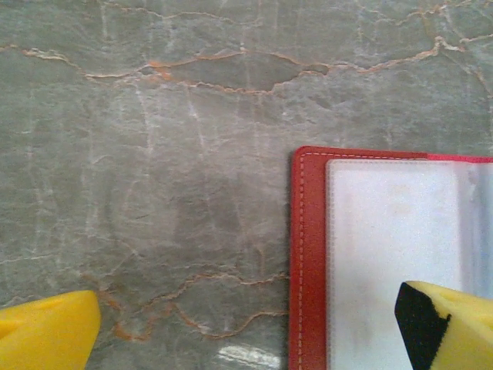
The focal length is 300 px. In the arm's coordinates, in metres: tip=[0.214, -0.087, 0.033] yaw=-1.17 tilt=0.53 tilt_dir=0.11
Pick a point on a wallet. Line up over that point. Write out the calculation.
Wallet: pixel (382, 220)
Where the gripper would land: (236, 277)
Gap right in the picture ≈ 0.062 m
Gap up in the picture ≈ 0.021 m
Picture right, in the arm's axes = (cos(yaw), sin(yaw)) = (cos(-1.17), sin(-1.17)) = (0.390, -0.921)
Picture up, in the arm's axes = (-sin(yaw), cos(yaw)) = (0.921, 0.390)
Move = gap right · picture right + gap up · picture up = 0.062 · (0.390, -0.921) + 0.021 · (0.921, 0.390) = (0.044, -0.049) m
Target = tip + move = (0.214, -0.087) + (0.044, -0.049) = (0.258, -0.136) m
Length of the move = √(0.044² + (-0.049)²) = 0.066 m
Lined up already (within 0.02 m)? 0.066 ≥ 0.02, so no
